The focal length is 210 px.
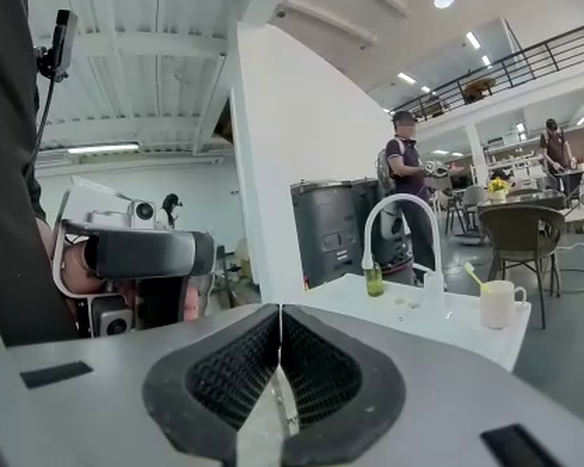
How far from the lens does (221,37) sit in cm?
144.0

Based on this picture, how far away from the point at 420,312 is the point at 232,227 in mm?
4008

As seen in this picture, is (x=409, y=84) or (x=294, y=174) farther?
(x=409, y=84)

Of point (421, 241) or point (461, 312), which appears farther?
point (421, 241)

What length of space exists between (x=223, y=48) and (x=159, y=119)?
1841 mm

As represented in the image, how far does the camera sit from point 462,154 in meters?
4.41

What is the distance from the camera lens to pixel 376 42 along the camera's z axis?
4.39 meters

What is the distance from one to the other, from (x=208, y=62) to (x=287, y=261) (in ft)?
7.36

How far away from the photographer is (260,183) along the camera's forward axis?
1.27 meters

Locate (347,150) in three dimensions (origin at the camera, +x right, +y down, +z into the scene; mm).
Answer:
(719, -1042, 2537)

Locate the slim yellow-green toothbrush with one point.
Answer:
(470, 272)

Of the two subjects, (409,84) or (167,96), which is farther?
(409,84)

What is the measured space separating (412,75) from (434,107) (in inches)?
48.15

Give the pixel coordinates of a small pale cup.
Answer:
(500, 303)

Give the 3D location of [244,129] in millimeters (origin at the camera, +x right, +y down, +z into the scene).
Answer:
(-308, -678, 1266)

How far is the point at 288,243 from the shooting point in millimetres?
1373

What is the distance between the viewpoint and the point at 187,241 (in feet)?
0.37

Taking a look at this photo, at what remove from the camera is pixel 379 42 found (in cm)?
434.4

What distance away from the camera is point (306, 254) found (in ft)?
5.75
